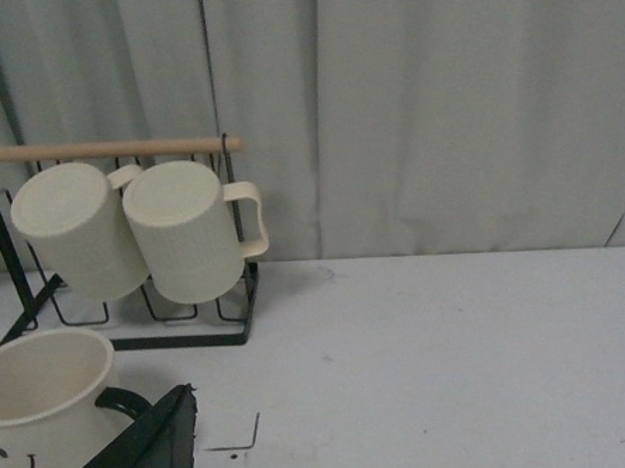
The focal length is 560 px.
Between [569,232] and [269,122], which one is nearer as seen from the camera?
[269,122]

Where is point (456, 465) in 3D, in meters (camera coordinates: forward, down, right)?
(0.386, 0.167, 0.103)

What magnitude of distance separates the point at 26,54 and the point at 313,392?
1.292 ft

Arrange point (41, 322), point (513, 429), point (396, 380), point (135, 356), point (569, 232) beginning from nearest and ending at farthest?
1. point (513, 429)
2. point (396, 380)
3. point (135, 356)
4. point (41, 322)
5. point (569, 232)

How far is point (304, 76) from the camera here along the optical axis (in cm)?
52.8

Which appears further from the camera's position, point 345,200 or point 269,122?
point 345,200

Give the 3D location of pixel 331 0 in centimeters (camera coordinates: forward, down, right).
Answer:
(48.1, -19.7, 1.7)

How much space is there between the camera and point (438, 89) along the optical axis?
52.7 centimetres

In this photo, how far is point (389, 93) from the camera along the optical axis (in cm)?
52.9

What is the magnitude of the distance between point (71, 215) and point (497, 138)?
1.292 ft

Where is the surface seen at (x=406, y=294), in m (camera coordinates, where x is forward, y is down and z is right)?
(0.583, 0.064, 0.099)

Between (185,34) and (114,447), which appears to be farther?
(185,34)

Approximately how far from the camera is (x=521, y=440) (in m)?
0.40

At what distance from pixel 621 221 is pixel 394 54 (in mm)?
330

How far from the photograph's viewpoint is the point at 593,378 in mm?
454

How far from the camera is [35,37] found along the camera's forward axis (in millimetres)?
496

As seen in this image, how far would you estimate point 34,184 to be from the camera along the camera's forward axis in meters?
0.45

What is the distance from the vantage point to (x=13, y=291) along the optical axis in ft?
2.08

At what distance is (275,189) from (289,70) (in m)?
0.13

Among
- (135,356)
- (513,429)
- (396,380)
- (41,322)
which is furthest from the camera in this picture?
(41,322)

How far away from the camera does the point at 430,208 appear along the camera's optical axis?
607 millimetres

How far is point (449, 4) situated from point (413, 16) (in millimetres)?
33

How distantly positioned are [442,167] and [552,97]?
124 mm
